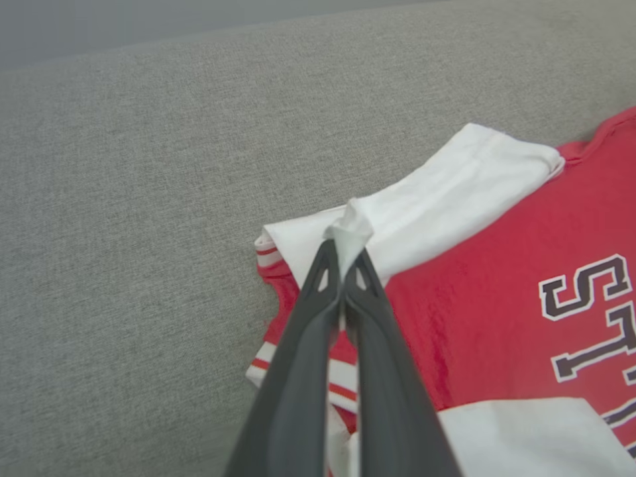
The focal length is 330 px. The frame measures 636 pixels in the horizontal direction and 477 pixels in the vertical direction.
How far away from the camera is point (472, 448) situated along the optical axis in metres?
0.144

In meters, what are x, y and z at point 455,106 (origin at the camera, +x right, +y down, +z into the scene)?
(0.099, -0.096, 0.226)

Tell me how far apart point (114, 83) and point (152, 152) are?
7.3 centimetres

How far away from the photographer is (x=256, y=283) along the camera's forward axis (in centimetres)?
16.8

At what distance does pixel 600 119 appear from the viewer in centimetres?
23.3

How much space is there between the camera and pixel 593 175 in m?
0.207

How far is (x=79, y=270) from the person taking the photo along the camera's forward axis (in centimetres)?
16.6

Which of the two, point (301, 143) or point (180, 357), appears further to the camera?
point (301, 143)

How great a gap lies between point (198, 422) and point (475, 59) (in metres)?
0.311

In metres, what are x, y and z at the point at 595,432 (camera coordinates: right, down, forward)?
(0.128, 0.089, 0.141)

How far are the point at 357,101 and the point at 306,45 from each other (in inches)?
2.88

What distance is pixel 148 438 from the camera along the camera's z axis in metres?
0.143

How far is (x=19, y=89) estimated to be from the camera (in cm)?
21.8

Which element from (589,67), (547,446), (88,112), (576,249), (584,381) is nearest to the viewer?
(547,446)

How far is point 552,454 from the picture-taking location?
0.143 metres

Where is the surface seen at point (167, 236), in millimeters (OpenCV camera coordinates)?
(-81, -1, 175)

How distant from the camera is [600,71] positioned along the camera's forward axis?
260 mm

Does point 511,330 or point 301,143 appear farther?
point 301,143

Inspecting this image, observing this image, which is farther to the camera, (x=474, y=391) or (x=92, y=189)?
(x=92, y=189)

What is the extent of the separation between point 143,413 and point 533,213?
235 mm

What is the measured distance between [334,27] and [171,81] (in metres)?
0.140

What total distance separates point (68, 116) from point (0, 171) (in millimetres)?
51

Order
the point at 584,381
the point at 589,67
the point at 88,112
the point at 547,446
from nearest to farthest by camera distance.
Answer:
the point at 547,446 → the point at 584,381 → the point at 88,112 → the point at 589,67
